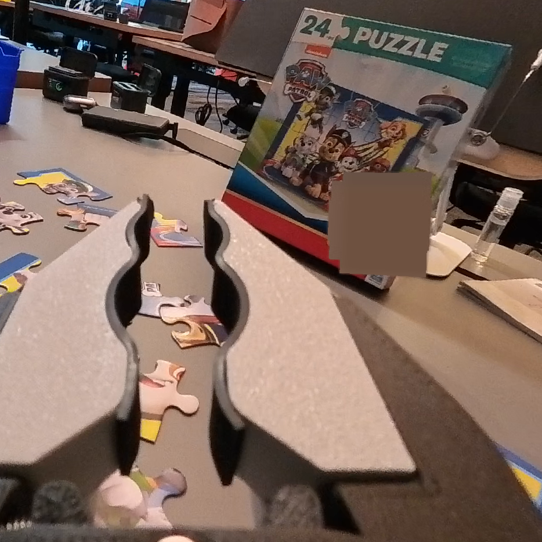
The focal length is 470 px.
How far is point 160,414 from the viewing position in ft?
0.779

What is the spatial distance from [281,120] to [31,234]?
260 millimetres

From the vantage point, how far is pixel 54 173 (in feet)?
1.564

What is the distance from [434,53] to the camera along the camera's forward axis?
411mm

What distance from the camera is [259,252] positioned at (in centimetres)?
11.0

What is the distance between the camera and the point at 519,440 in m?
0.319

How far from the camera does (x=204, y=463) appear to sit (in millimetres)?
222

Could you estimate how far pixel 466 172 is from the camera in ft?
7.449

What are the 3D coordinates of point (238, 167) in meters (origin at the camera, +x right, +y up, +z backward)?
(-0.039, 0.108, -0.478)

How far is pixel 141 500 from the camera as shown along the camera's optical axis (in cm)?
19.5

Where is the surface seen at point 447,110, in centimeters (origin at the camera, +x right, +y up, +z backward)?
(13.5, 13.2, -40.7)

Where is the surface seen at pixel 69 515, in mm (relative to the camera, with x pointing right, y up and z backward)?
(-25, -30, -55)

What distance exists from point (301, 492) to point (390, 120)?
15.94 inches

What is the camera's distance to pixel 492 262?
0.615 m
